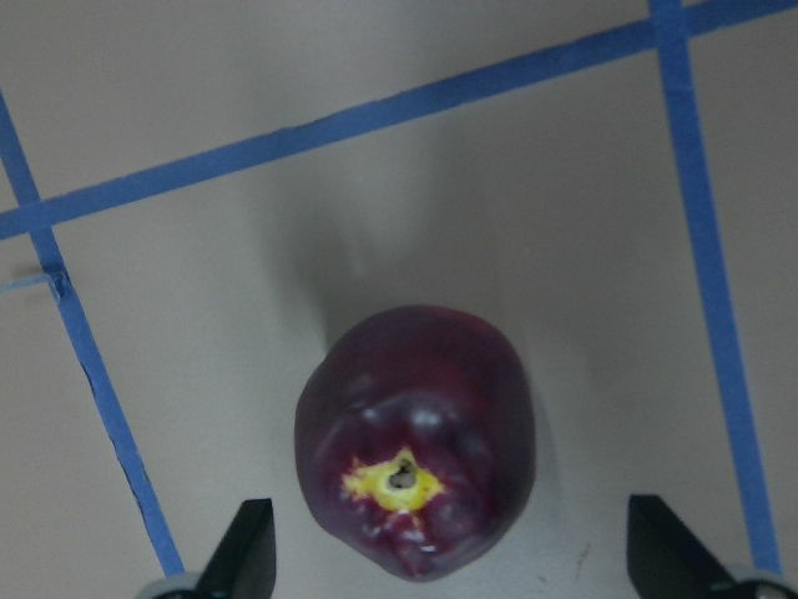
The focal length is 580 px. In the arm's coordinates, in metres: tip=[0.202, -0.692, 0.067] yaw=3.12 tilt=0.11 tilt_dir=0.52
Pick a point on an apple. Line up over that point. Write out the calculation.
Apple: at (419, 444)
Going straight down, the gripper lands at: (447, 507)
Offset right in the picture ≈ -0.007 m
Offset up in the picture ≈ 0.018 m
Picture right, in the arm's axes = (cos(yaw), sin(yaw)) = (cos(3.12), sin(3.12)) = (-1.000, 0.022)
Picture up, in the arm's axes = (-sin(yaw), cos(yaw)) = (-0.022, -1.000)
Move = offset right · picture right + offset up · picture up = -0.007 · (-1.000, 0.022) + 0.018 · (-0.022, -1.000) = (0.007, -0.018) m
New position = tip + move = (0.202, -0.692) + (0.007, -0.018) = (0.209, -0.710) m
Distance to move = √(0.007² + (-0.018)²) = 0.019 m
Lined up already (within 0.02 m)? 0.019 < 0.02, so yes
